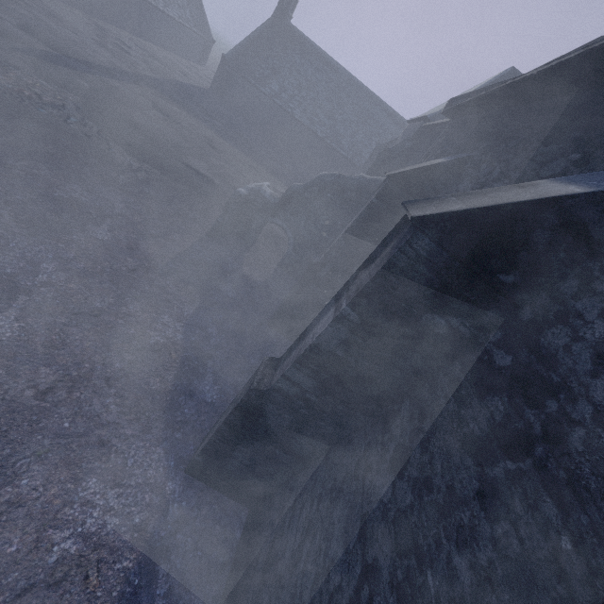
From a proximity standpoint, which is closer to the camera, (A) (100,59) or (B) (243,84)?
(A) (100,59)

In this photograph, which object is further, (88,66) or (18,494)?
(88,66)

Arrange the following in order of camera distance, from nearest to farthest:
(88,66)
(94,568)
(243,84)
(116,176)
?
(94,568), (116,176), (88,66), (243,84)

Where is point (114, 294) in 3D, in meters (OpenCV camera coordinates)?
(-3.85, -0.15, 6.20)

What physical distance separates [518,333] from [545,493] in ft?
3.71

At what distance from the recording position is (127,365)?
530cm

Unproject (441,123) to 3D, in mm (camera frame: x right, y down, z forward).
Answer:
(5319, -6833, 11539)

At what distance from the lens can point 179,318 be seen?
675 centimetres

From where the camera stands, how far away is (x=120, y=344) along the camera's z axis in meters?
5.50

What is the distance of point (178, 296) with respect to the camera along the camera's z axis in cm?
721

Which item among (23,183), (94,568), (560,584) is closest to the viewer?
(560,584)

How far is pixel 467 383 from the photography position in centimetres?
245

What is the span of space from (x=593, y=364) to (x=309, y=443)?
2.94m

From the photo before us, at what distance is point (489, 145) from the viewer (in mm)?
5195

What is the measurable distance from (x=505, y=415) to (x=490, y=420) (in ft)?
0.36

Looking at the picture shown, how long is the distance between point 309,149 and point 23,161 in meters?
27.3

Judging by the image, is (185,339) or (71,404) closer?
(71,404)

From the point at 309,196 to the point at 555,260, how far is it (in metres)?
8.51

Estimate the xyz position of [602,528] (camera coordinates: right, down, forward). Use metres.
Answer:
(1.30, 0.98, 1.31)

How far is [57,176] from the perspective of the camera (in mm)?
7801

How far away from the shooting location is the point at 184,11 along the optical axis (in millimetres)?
32969

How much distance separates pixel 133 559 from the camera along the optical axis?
365 cm

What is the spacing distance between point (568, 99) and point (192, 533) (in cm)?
751
